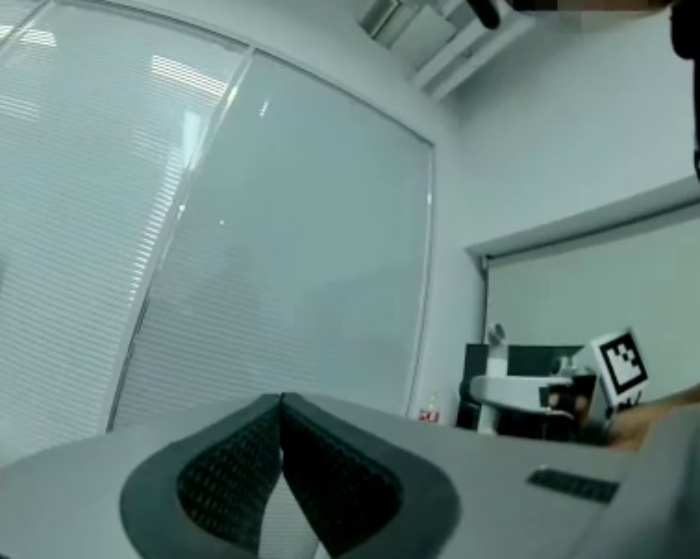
Give me the range from the camera to the point at <536, 228>. Report lengths in centimetres. -> Around 131 centimeters.
Give me the range from the camera to the point at <523, 215>. Report lengths in centimetres. -> Around 137 centimeters.
Give me the range from the camera to the point at <234, 276>. Report lengths in centimetres. -> Around 88 centimeters.
Give me the range from the camera to the point at <225, 136>. Report lengths in centimetres. -> Around 92 centimeters.
Give me the range from the camera to the point at <489, 261>. Report lengths in centimetres. -> Around 160 centimeters.
Give me the range from the camera to the point at <515, 247>. Report lengths in centimetres. -> Around 147 centimeters.
